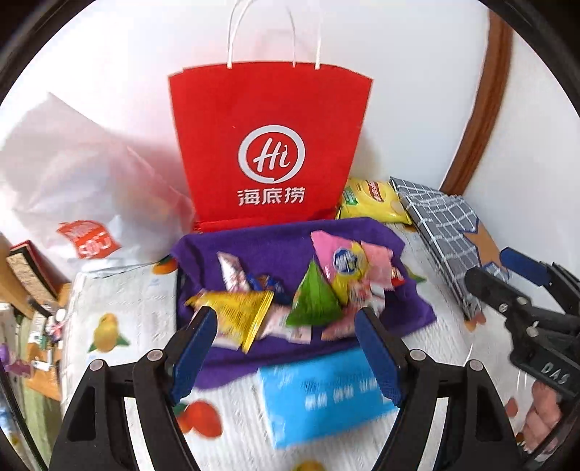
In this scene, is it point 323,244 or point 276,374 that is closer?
point 276,374

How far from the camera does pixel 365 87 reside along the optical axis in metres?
0.193

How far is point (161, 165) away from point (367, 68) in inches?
16.02

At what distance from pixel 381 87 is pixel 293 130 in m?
0.252

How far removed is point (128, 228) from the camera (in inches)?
9.31

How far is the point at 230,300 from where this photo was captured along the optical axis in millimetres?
225

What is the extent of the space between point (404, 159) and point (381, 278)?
356 mm

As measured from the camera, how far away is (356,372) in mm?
193

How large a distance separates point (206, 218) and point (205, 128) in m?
0.140

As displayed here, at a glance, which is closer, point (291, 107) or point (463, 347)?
point (291, 107)

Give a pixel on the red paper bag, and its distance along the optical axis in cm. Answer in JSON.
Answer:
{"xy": [270, 145], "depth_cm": 24.6}

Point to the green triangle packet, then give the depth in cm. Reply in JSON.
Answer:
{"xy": [314, 294], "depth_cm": 25.8}

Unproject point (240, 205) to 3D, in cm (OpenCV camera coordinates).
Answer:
(-6.6, -6.6, 31.1)

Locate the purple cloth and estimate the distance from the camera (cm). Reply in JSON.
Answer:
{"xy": [276, 243], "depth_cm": 35.7}

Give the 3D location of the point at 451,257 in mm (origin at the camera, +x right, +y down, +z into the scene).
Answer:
(307, 11, 329)

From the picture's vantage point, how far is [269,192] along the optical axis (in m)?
0.303

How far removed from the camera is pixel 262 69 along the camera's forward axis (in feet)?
0.551

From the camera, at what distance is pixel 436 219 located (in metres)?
0.425

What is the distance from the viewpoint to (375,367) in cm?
8.2

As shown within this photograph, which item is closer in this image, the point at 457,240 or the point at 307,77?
the point at 307,77
